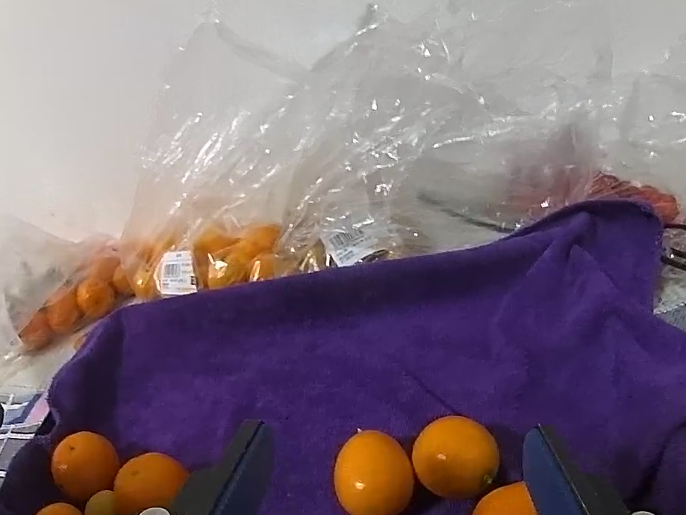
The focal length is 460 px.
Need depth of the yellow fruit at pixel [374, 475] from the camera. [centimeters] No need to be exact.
17 centimeters
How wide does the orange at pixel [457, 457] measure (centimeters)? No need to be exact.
3 centimeters
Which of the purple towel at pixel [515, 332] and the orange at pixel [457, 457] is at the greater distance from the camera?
The purple towel
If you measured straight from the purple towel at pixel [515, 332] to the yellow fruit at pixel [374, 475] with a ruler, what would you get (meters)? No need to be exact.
0.11 meters
